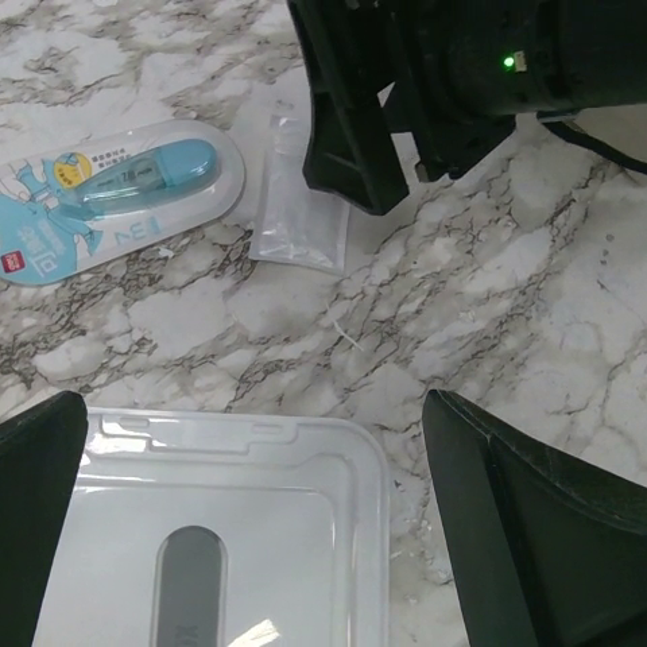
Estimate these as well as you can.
**Question:** Which way do you tap the blue correction-tape pack, right or left in this view, to close the gap between it and the lid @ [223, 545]?
**Answer:** right

**Question:** Tapping the lid on its left edge sends it which way, toward the centre or away from the centre of the image?
**Answer:** toward the centre

**Question:** Pushing the blue correction-tape pack from its left side in the image, would it travel toward the edge or the middle of the photo?
**Answer:** the middle

**Question:** Turn the image a quarter turn anticlockwise: which of the lid or the blue correction-tape pack is then nearer the left-hand edge?
**Answer:** the blue correction-tape pack

